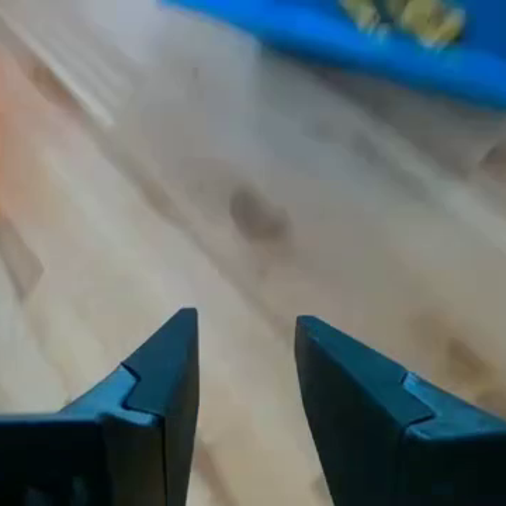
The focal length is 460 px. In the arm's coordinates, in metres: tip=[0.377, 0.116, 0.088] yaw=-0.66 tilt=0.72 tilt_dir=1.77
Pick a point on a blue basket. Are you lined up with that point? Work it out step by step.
Blue basket: at (470, 70)
Spot straight below the gripper: (367, 314)
Offset right in the image ≈ 0.044 m
Offset up in the image ≈ 0.070 m
Image right, in the arm's axes = (cos(yaw), sin(yaw)) = (cos(-0.66), sin(-0.66)) = (0.790, -0.613)
Image up, in the arm's axes = (-sin(yaw), cos(yaw)) = (0.613, 0.790)
Move = offset right × image right + offset up × image up = 0.044 × (0.790, -0.613) + 0.070 × (0.613, 0.790) = (0.078, 0.028) m
Goal = tip + move = (0.377, 0.116) + (0.078, 0.028) = (0.455, 0.144) m
Length of the move = √(0.078² + 0.028²) = 0.083 m
Lined up (within 0.02 m)? 0.083 ≥ 0.02, so no
